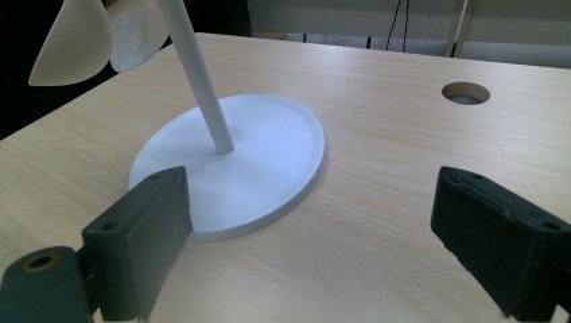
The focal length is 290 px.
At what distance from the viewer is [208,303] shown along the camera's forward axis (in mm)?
207

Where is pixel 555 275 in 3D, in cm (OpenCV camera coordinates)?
(5.6, 2.4, 6.1)

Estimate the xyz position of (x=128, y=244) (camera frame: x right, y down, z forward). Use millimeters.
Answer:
(-32, 17, 60)

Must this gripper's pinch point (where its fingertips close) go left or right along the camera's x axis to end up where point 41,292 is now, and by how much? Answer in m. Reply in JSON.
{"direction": "left", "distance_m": 0.049}

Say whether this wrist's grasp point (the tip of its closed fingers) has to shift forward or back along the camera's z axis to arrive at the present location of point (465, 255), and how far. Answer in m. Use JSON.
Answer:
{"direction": "back", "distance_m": 0.032}

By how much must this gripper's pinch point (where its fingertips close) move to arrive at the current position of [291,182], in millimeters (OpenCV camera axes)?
(-3, 12, 149)

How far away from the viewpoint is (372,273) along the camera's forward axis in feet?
0.669

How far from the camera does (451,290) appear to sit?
7.40 inches

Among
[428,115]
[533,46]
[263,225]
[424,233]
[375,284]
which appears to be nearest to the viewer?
[375,284]

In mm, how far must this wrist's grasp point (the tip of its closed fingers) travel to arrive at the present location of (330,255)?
127

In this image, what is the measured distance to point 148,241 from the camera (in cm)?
6.8

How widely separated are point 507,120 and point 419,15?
115.8 cm

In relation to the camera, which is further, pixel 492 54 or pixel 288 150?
pixel 492 54

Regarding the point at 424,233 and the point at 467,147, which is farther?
the point at 467,147

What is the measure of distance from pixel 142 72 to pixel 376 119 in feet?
1.417

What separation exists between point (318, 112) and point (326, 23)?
1286mm

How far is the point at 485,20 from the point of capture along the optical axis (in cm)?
115.0

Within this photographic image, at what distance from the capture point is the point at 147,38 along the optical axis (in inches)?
11.02

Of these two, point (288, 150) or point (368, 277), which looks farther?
point (288, 150)

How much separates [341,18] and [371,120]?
126.5 cm

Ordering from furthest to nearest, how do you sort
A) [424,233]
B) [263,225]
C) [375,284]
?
[263,225], [424,233], [375,284]

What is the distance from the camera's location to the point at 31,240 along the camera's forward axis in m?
0.276

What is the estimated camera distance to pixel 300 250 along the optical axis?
0.225 meters

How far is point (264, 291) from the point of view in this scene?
20.7cm

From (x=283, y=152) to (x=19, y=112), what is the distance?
77.7 cm

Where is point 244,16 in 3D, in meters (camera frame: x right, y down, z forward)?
(-0.173, -0.615, 1.242)
